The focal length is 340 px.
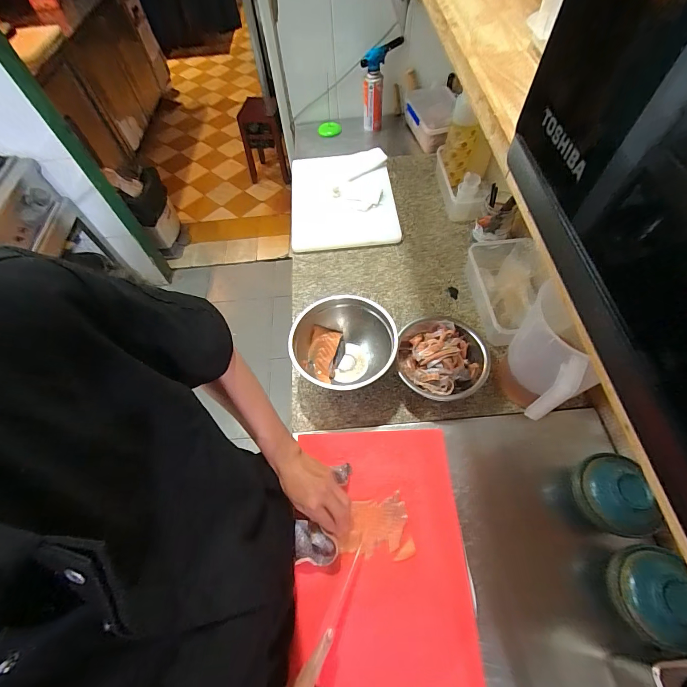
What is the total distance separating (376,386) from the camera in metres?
0.736

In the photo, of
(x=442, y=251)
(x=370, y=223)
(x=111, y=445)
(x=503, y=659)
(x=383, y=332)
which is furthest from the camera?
(x=370, y=223)

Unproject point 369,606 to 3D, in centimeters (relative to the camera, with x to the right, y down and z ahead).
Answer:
(4.0, 40.9, 52.9)

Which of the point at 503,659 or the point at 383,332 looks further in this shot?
the point at 383,332

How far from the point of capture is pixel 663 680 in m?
0.378

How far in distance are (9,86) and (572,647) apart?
2.377 metres

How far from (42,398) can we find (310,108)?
5.035 feet

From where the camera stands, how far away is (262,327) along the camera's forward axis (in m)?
2.004

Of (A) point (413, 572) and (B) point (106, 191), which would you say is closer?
(A) point (413, 572)

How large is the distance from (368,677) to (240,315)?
1964mm

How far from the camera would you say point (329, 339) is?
763 millimetres

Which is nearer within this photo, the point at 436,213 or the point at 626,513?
the point at 626,513

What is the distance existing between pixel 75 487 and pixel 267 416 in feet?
1.088

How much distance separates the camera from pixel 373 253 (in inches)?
37.14

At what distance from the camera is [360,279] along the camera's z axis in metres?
0.895

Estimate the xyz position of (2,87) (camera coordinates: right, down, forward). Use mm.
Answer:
(-1330, -998, 1330)

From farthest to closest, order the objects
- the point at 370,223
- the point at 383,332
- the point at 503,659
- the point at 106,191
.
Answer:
the point at 106,191 → the point at 370,223 → the point at 383,332 → the point at 503,659

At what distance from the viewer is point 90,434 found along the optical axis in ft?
0.791

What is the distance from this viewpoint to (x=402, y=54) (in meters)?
1.132

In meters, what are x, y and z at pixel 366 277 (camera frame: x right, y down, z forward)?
(0.061, -0.174, 0.895)

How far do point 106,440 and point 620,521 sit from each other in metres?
0.683

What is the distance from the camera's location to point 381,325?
2.382 ft

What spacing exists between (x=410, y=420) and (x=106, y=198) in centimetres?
200.2
